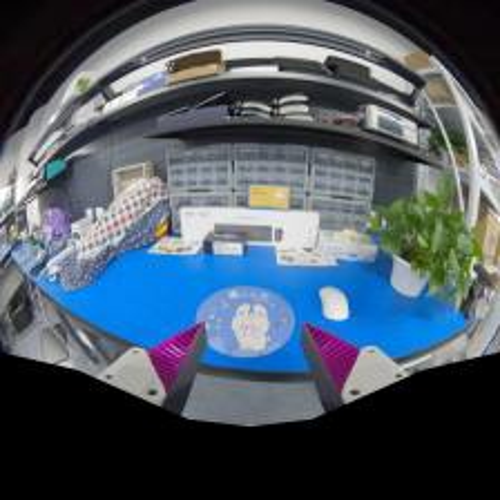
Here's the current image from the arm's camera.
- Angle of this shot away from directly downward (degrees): 64
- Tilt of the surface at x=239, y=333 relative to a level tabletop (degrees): 1
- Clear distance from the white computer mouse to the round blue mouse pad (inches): 2.6
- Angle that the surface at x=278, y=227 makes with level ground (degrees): 88
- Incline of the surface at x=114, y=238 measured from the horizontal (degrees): 82
